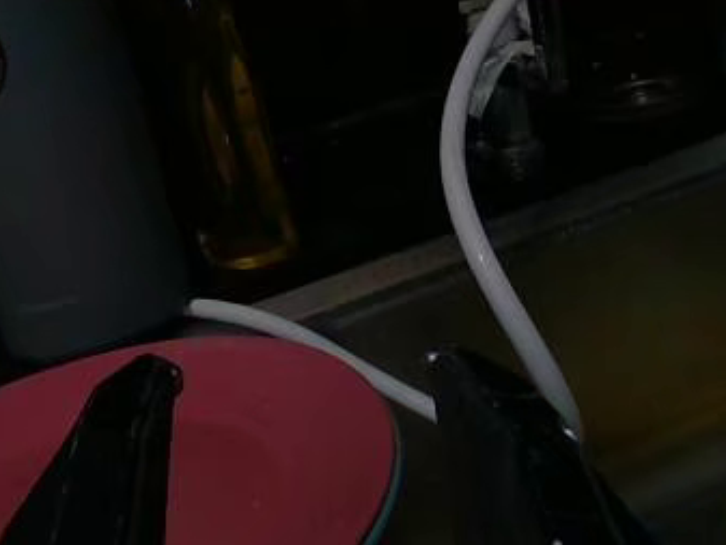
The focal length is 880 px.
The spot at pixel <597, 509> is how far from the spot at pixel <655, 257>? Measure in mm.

518 mm

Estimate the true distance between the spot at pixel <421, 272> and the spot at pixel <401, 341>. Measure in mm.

42 mm

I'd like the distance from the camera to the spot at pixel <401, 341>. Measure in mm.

517 mm

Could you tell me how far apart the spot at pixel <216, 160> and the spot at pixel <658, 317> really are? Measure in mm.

294 mm

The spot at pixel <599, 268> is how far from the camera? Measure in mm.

558 mm

